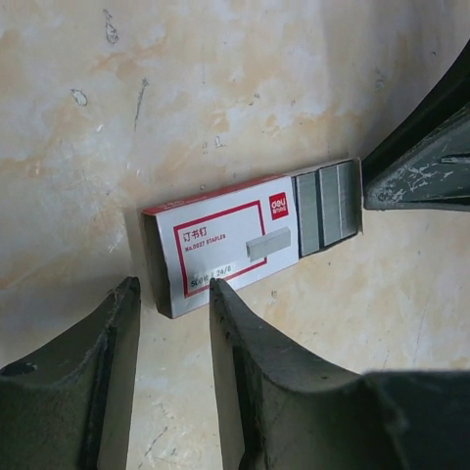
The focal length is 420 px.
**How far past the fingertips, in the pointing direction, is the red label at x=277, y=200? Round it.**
About 0.04 meters, forward only.

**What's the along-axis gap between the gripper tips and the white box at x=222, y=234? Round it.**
0.02 meters ahead.

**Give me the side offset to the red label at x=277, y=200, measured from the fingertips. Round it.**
Roughly 0.04 meters right for the red label at x=277, y=200.

